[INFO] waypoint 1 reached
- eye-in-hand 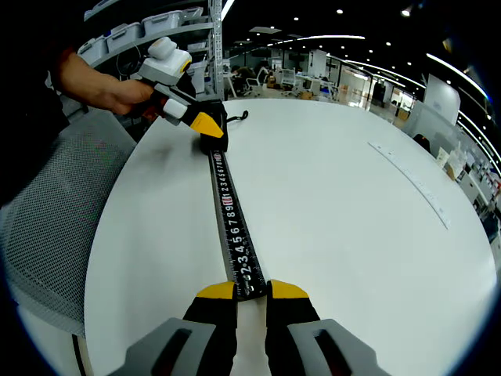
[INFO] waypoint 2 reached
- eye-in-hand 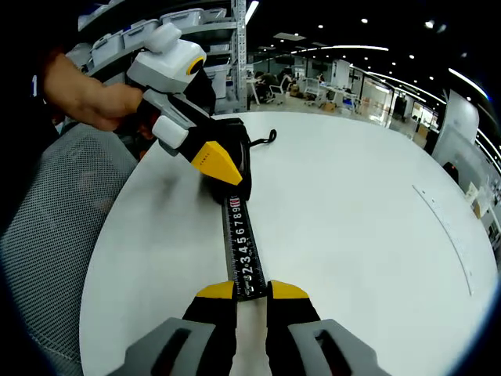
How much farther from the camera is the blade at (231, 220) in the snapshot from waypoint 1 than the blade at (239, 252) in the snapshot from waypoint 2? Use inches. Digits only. 1.2
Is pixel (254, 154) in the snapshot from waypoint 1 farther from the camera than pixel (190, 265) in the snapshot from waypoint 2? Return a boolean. true
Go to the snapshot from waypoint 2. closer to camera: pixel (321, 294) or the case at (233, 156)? pixel (321, 294)
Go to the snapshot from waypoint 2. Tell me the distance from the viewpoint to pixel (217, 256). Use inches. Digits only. 5.9
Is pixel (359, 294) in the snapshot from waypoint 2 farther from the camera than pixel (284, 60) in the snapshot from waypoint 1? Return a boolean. false
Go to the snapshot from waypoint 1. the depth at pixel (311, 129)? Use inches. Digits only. 13.6
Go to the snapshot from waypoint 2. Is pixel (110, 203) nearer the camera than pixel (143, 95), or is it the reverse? pixel (143, 95)
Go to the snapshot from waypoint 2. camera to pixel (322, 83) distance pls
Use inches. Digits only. 148.2
